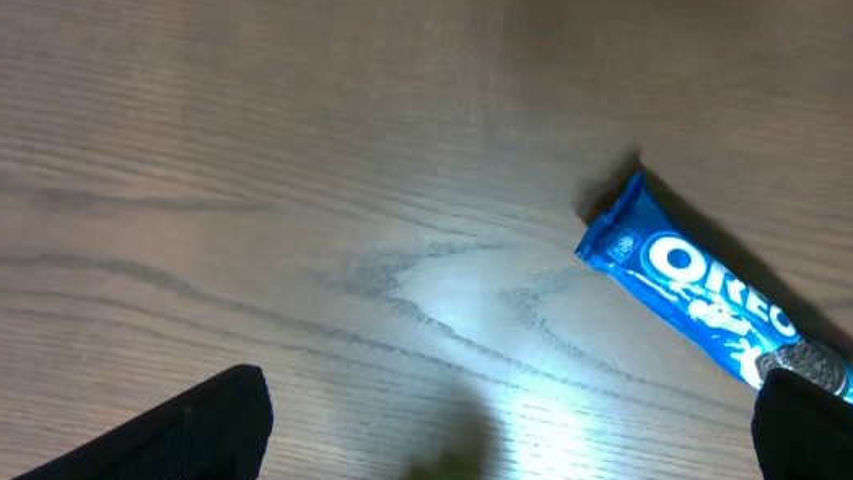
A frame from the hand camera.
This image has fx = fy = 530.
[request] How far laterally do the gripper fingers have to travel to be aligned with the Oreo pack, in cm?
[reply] right: 6.6
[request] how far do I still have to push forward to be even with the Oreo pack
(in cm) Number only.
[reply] 16.2
